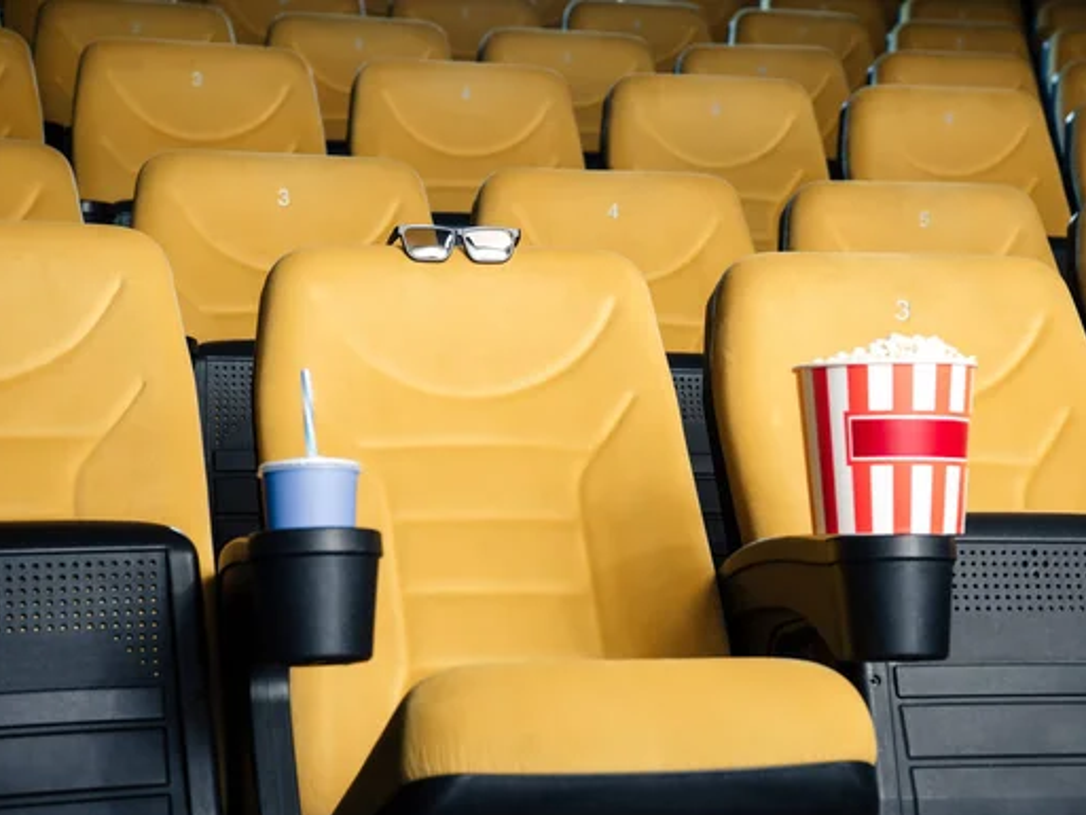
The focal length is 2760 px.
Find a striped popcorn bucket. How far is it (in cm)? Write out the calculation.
Position in the image: (888, 447)
Edge pixels: (873, 365), (902, 534)
Size in pixels = √((902 - 873)² + (534 - 365)²) = 171 px
Real size ≈ 15.9 cm
Depth = focal length · real size / size in pixels = 2760 · 15.9 / 171 = 256.6 cm
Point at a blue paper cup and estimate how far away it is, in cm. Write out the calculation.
Position in the image: (310, 494)
Edge pixels: (263, 494), (356, 492)
Size in pixels = √((356 - 263)² + (494 - 492)²) = 93 px
Real size ≈ 8.3 cm
Depth = focal length · real size / size in pixels = 2760 · 8.3 / 93 = 246.3 cm
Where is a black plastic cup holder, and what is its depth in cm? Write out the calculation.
Position in the image: (314, 595)
Edge pixels: (305, 663), (322, 530)
Size in pixels = √((322 - 305)² + (663 - 530)²) = 134 px
Real size ≈ 11.9 cm
Depth = focal length · real size / size in pixels = 2760 · 11.9 / 134 = 245.1 cm
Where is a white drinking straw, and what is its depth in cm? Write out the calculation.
Position in the image: (308, 415)
Edge pixels: (303, 369), (312, 458)
Size in pixels = √((312 - 303)² + (458 - 369)²) = 89 px
Real size ≈ 8.2 cm
Depth = focal length · real size / size in pixels = 2760 · 8.2 / 89 = 254.3 cm
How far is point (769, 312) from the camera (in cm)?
320.1
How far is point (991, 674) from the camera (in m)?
2.85
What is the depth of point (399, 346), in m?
3.05
